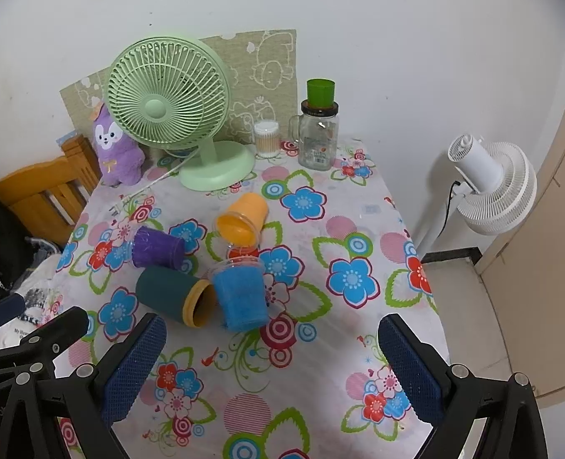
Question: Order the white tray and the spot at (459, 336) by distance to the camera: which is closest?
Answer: not in the image

Question: Relative to the camera, is the green desk fan farther off than the spot at (142, 329)?
Answer: yes

Question: Give a pixel on the orange cup, and its distance along the optical axis in centimeters.
Answer: (242, 220), 36.0 centimetres

Question: At which pixel can you see a blue cup, and how far away, in centimeters?
Answer: (240, 294), 29.9 centimetres

Question: What's the range from the camera to the spot at (436, 208)?
Answer: 87.4 centimetres

Question: The purple cup nearer to the lens than the spot at (407, 430)?
Answer: no

